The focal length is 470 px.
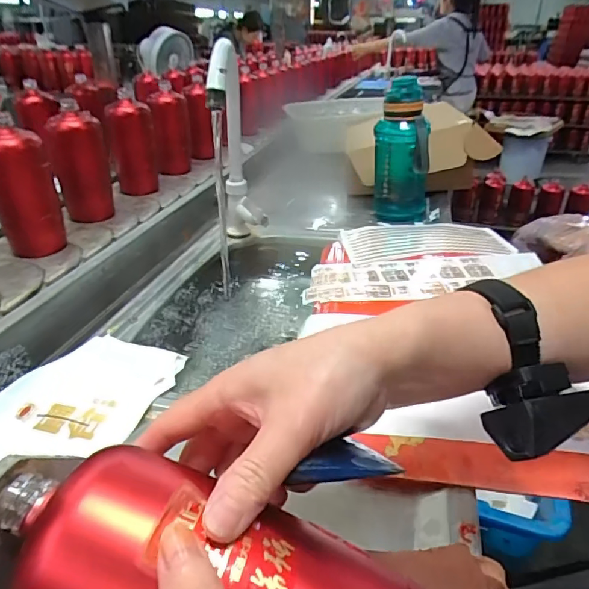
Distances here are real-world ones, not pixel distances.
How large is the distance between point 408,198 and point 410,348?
2.171ft

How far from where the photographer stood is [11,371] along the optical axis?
458mm

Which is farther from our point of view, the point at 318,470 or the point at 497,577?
the point at 497,577

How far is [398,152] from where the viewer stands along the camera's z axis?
0.821 m

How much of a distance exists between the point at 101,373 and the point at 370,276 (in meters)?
0.355

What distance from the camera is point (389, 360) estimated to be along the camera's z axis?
23.5cm

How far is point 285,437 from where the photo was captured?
8.09 inches

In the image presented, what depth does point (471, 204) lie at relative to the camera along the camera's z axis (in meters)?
1.895

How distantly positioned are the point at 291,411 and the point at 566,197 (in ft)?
6.472

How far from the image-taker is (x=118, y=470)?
8.32 inches

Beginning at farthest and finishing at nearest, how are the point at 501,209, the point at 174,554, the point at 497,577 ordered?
1. the point at 501,209
2. the point at 497,577
3. the point at 174,554

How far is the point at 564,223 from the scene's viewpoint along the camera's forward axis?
1470mm

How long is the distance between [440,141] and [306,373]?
809 mm

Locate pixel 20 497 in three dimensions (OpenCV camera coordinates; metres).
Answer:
(-0.125, 0.093, 0.213)

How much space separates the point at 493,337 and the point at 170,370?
33.5cm

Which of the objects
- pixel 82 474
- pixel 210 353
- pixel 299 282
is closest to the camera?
pixel 82 474

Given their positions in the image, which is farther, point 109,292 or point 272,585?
point 109,292

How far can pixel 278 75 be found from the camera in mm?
1477

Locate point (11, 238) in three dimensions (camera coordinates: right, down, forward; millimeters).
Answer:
(-397, -78, 653)

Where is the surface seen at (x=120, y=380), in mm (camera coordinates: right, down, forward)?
(-172, 86, 462)

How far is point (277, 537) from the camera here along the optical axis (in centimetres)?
19.4

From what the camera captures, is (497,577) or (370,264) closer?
(497,577)

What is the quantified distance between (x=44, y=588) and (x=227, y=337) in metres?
0.389
